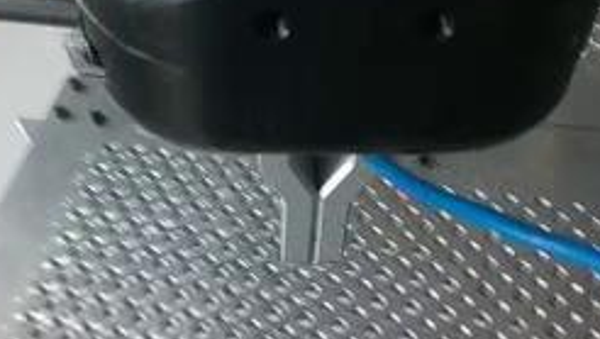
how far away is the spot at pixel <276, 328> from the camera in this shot Approximately 437 mm.
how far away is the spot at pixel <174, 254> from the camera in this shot Approximately 472 mm.
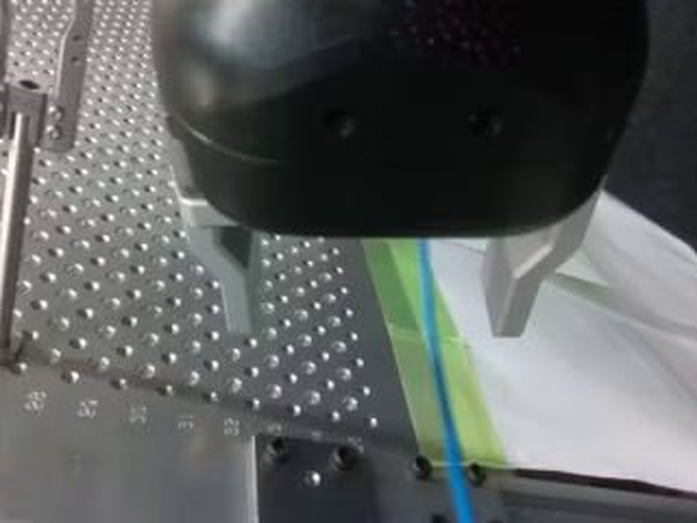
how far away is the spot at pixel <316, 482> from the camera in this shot Approximately 276 mm.
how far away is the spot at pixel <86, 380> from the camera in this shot Approximately 278 mm.
